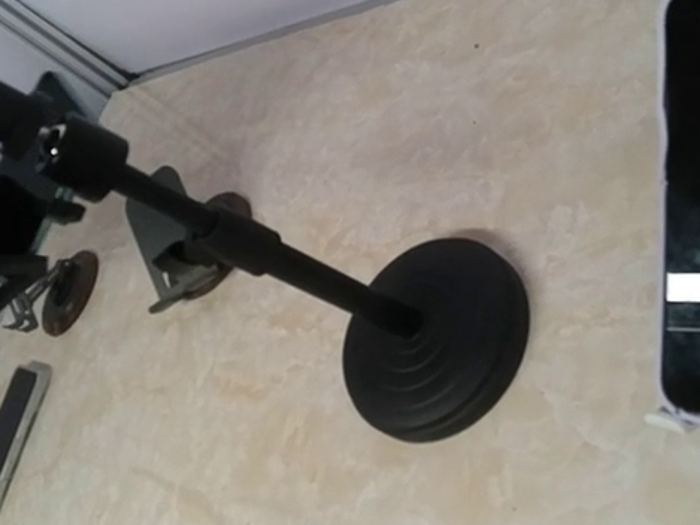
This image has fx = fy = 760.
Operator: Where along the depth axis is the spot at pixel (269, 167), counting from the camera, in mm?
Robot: 604 millimeters
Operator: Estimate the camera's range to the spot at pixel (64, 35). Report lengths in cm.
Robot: 93 centimeters
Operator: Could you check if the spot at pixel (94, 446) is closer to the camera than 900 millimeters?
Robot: yes
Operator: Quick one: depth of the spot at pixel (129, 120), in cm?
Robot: 87 centimeters
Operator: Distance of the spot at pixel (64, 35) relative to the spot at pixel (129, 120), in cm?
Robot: 18 centimeters
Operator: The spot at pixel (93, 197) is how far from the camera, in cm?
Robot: 28 centimeters
